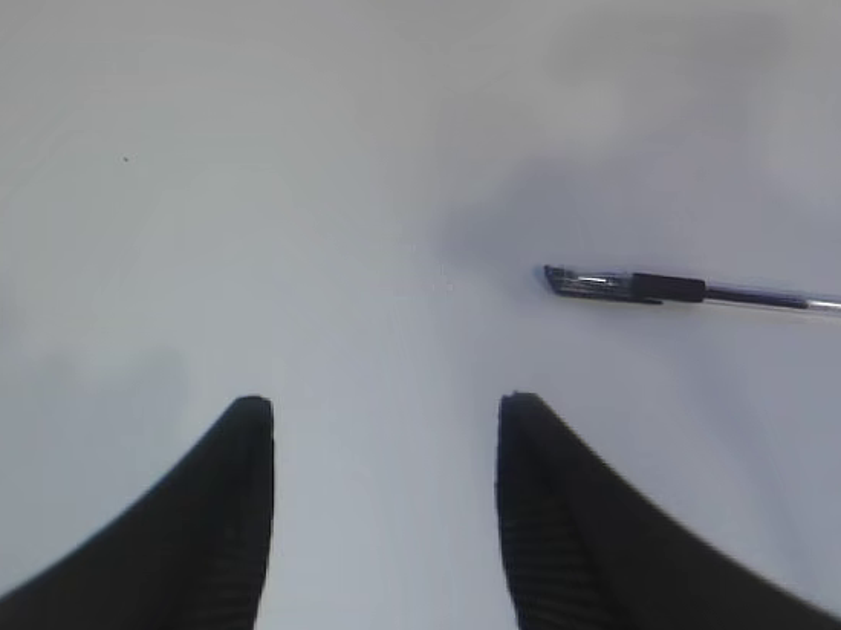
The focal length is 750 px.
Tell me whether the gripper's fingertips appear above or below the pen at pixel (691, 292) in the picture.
The gripper's fingertips appear below the pen at pixel (691, 292) in the picture.

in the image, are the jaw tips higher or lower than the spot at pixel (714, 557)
In the image, the jaw tips appear higher than the spot at pixel (714, 557).

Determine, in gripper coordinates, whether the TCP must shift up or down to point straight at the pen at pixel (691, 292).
The gripper should go down.

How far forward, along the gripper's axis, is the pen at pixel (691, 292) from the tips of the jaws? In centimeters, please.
That'd be 20.1 cm.

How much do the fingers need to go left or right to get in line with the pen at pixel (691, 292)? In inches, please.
Best guess: 5.4 in to the right.

